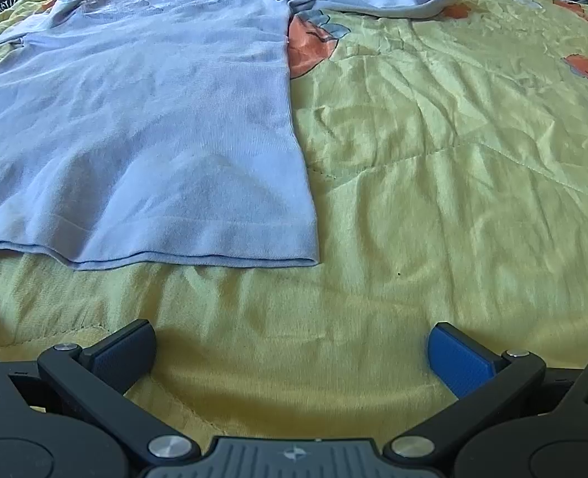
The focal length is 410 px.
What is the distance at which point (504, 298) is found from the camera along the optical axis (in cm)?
15.4

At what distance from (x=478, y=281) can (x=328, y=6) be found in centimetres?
34.4

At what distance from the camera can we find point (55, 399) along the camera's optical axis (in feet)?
0.25

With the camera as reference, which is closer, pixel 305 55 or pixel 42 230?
pixel 42 230

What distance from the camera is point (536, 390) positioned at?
0.253ft

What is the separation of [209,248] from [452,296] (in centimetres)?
10.0

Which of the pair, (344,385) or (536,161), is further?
(536,161)

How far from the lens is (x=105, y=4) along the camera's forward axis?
44.3cm

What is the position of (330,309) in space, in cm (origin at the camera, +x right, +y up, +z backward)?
(1.4, -2.7, -15.4)

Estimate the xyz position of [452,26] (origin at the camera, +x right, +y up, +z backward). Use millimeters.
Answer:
(172, 230, -383)

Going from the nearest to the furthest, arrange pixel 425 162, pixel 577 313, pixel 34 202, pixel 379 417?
pixel 379 417
pixel 577 313
pixel 34 202
pixel 425 162

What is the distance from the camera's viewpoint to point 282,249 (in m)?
0.17

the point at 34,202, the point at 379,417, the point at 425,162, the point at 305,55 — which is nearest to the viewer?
the point at 379,417

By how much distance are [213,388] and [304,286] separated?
53mm

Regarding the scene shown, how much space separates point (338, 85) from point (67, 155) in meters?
0.18

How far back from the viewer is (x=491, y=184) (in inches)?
7.93

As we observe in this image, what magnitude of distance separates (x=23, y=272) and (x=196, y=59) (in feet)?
0.68

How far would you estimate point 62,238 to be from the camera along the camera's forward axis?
0.544 ft

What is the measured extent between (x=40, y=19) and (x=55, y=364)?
53.5 centimetres

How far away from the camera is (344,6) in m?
0.38

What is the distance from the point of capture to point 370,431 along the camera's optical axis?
124 mm

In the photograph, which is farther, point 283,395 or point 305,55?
point 305,55

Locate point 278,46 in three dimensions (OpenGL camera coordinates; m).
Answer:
(-0.012, 0.153, -0.306)
